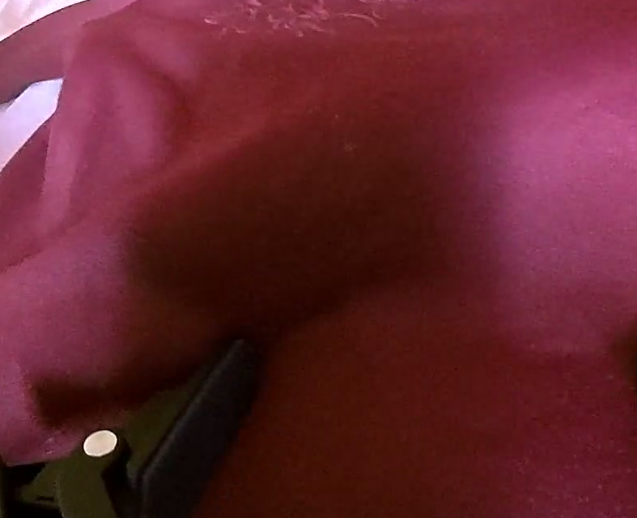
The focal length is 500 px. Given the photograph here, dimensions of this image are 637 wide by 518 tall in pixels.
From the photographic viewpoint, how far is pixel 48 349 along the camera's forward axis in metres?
0.113

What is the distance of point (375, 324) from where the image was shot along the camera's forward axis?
0.112 metres

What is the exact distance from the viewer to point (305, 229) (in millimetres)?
117

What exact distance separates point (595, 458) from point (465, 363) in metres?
0.034

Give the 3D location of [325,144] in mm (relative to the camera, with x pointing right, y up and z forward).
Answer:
(1, 27, 118)

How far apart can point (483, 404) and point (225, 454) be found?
5.4 cm

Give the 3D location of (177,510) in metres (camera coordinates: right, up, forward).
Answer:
(-0.027, -0.043, 0.076)

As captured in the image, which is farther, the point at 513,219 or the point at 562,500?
the point at 513,219

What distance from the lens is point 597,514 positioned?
0.233 ft

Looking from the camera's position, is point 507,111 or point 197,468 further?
point 507,111

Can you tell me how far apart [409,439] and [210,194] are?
0.071 m

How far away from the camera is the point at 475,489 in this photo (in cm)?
8.2

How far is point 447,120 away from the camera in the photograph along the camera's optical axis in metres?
0.111

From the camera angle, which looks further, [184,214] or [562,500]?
[184,214]

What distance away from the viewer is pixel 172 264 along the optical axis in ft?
0.382

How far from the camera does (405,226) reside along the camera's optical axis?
0.113 m

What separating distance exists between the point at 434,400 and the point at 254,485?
1.61 inches

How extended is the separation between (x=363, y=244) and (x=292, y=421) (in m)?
0.044

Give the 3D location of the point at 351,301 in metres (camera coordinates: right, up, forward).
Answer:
(0.008, -0.010, 0.117)

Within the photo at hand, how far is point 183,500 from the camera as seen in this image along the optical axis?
7.9 cm

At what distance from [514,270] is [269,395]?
0.203ft
